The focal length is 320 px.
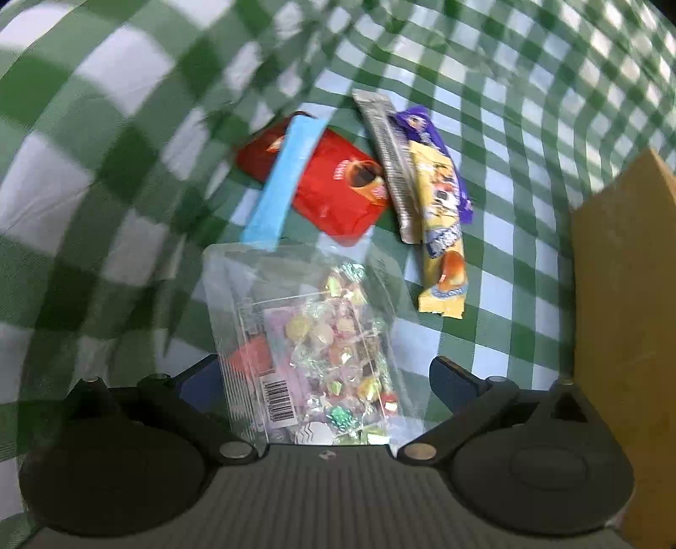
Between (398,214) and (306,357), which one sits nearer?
(306,357)

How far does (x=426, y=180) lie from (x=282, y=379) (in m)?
0.15

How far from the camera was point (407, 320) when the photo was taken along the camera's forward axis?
0.19m

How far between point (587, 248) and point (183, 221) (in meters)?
0.33

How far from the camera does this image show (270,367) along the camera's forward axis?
0.15 metres

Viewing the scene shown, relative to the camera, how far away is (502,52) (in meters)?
0.27

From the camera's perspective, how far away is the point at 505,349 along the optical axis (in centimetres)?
19.5

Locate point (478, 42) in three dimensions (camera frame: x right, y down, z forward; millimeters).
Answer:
(189, -305, 273)

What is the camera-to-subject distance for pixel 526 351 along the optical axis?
0.20 m

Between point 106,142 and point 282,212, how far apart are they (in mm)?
124

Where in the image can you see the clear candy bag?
(313, 338)

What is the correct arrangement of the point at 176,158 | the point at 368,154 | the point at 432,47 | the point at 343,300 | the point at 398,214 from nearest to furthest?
1. the point at 176,158
2. the point at 343,300
3. the point at 398,214
4. the point at 368,154
5. the point at 432,47

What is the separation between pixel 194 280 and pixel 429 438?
0.518 feet

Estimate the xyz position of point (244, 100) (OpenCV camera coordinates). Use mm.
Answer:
(-52, -112, 163)

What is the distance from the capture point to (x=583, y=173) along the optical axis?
295 millimetres

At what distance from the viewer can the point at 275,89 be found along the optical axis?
193 millimetres

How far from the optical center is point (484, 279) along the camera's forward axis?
0.697 ft

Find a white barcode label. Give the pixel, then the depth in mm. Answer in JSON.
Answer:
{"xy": [277, 401], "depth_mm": 147}
